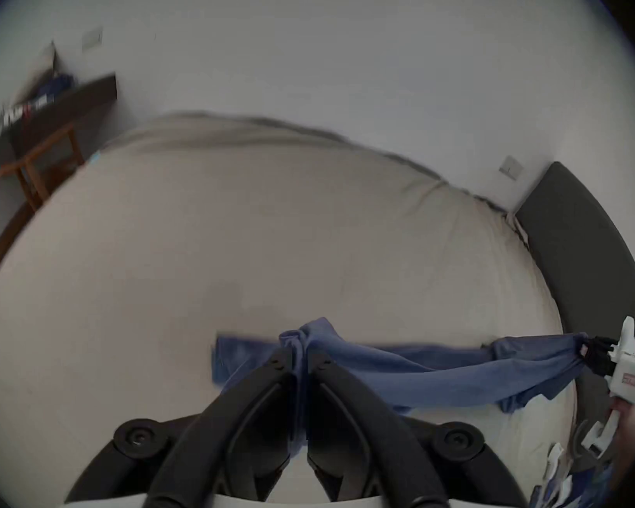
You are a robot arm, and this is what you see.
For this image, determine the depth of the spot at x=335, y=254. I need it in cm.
39.6 cm

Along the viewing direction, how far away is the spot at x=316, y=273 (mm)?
358 mm

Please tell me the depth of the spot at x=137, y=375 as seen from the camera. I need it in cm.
18.1 cm

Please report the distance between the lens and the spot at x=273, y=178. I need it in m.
0.495 m

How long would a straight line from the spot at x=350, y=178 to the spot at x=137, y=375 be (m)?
0.629 m

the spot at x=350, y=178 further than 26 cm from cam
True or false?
true

